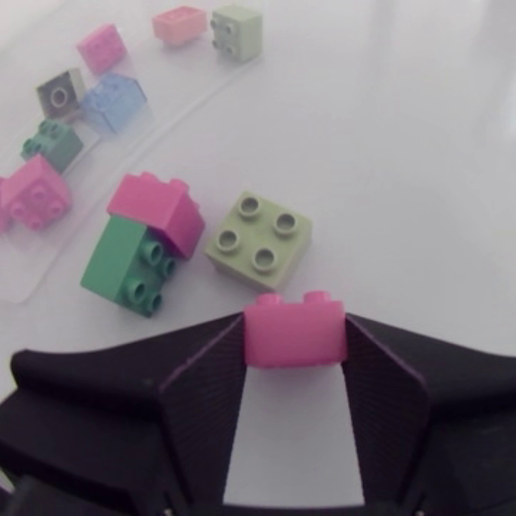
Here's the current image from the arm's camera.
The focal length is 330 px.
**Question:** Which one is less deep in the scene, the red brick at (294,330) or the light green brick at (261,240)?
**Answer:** The red brick.

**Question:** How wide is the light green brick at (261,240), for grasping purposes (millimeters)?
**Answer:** Around 33 millimeters, I'd say.

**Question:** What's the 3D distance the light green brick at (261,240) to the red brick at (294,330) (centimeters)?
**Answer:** Approximately 4.1 centimeters.

